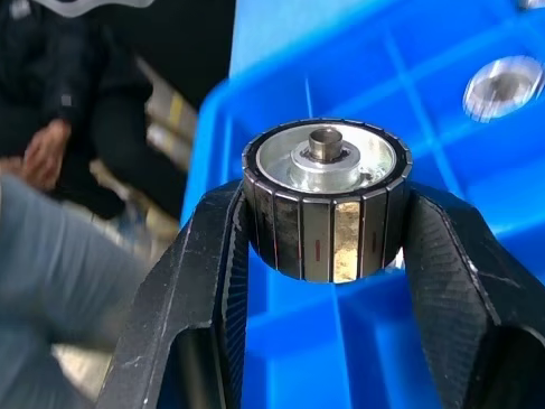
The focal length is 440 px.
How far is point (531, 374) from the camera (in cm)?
5.9
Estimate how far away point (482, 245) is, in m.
0.070
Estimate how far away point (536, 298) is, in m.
0.063
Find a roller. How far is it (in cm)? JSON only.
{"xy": [325, 197], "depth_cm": 8.1}
